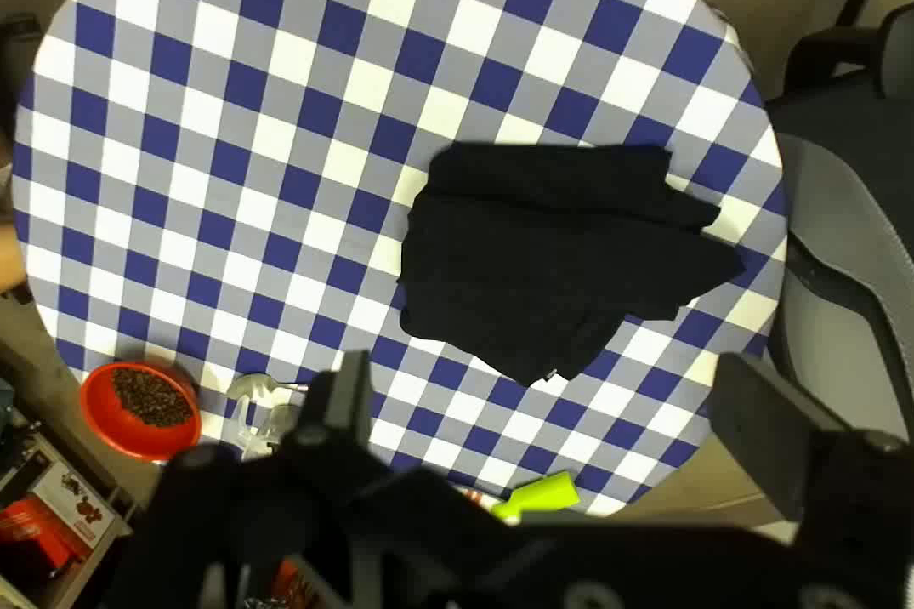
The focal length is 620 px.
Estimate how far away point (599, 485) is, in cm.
87.9
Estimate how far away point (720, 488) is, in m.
2.031
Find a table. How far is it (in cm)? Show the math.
Position in the image: (251, 209)
Edge pixels: (26, 255), (784, 255)
Span in the image = 784 − 26 = 758 px
Actual span ≈ 91.7 cm
Distance = focal length × actual span ÷ span in the image = 620 × 91.7 ÷ 758 = 75.0 cm
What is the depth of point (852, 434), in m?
0.120
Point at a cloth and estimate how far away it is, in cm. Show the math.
Position in the image: (556, 261)
Edge pixels: (401, 263), (744, 267)
Span in the image = √((744 − 401)² + (267 − 263)²) = 343 px
Actual span ≈ 37.8 cm
Distance = focal length × actual span ÷ span in the image = 620 × 37.8 ÷ 343 = 68.3 cm
